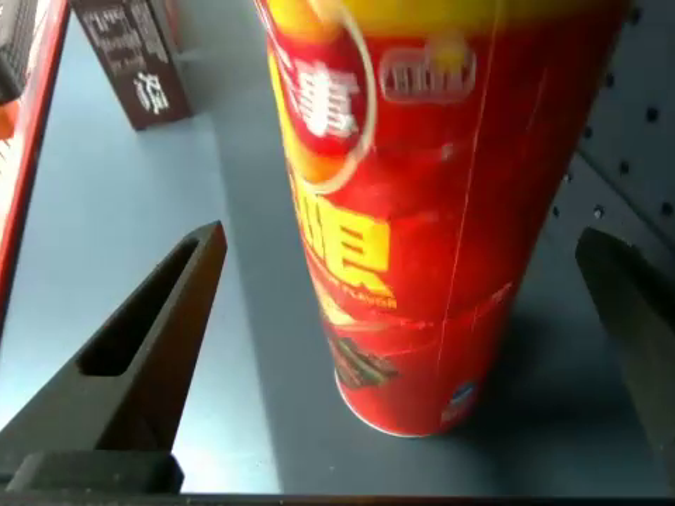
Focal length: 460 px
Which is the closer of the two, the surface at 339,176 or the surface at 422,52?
The surface at 422,52
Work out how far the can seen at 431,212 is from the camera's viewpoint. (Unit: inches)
3.3 inches
